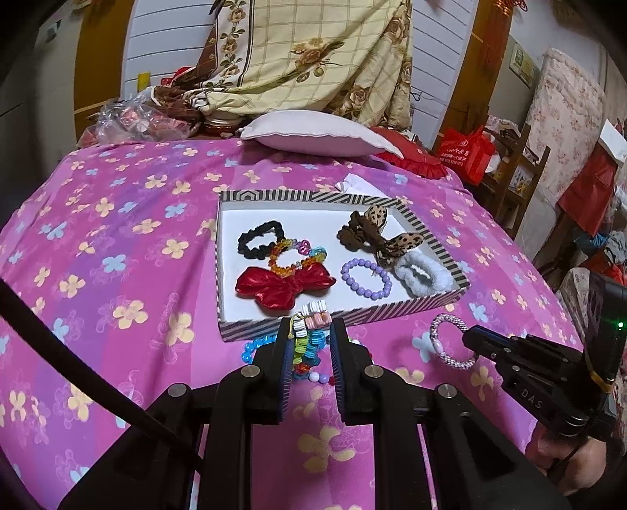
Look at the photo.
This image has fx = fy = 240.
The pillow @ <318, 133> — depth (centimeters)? approximately 49.2 cm
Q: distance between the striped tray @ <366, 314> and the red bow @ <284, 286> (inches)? approximately 3.5 in
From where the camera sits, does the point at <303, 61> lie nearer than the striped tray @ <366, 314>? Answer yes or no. no
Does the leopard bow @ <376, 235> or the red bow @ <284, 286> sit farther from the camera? the leopard bow
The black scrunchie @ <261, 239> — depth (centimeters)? approximately 32.2 cm
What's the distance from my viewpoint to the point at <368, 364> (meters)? approximately 0.084 m
